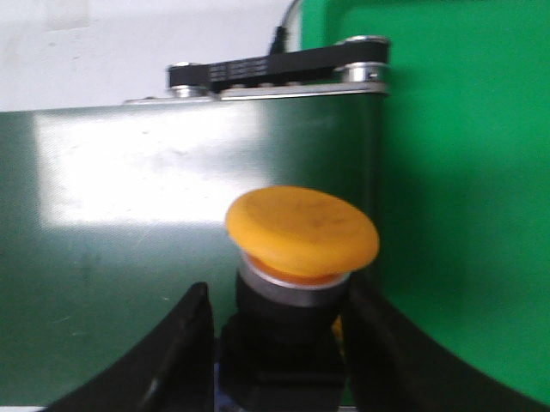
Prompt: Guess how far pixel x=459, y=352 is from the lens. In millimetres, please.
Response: 263 millimeters

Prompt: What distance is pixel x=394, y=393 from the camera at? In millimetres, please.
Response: 73 millimeters

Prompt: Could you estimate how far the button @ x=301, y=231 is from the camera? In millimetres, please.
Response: 92 millimeters

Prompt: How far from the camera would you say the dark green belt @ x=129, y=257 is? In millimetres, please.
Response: 209 millimeters

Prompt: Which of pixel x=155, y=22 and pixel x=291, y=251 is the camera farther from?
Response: pixel x=155, y=22

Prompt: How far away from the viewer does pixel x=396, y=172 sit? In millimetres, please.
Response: 265 millimeters

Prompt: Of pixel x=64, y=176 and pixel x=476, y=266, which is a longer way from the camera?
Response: pixel x=476, y=266

